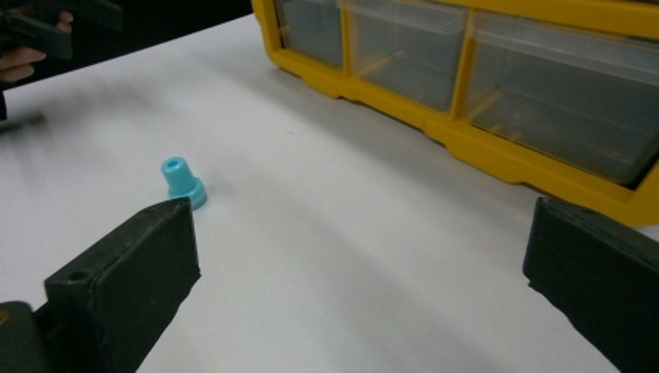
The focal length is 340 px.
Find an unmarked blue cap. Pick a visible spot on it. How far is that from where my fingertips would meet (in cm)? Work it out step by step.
Where the fingertips would meet: at (355, 206), depth ≈ 11.2 cm
Unmarked blue cap: at (185, 185), depth ≈ 24.0 cm
Ahead = object depth − fingertip depth = 24.0 − 11.2 = 12.8 cm
Right of the fingertips ≈ -11.1 cm
Down from the fingertips ≈ -0.7 cm
Straight-line distance = √(ahead² + right² + down²) = √(12.8² + (-11.1)² + (-0.7)²) = 17.0 cm
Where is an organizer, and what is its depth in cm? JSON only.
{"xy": [519, 78], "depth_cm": 21.2}
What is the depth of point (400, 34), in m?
0.265
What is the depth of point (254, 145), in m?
0.305
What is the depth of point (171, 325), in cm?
18.5
